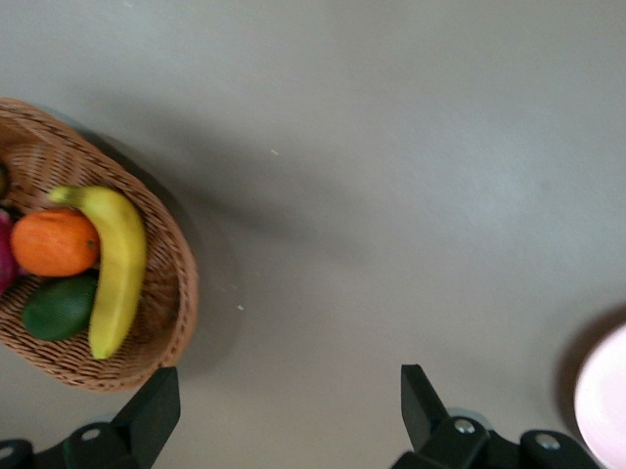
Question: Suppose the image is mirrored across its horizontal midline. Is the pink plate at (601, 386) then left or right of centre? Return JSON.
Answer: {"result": "right"}

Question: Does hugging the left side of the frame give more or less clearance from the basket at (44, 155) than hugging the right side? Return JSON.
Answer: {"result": "less"}

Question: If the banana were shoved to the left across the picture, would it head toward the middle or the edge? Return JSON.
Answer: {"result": "the edge"}

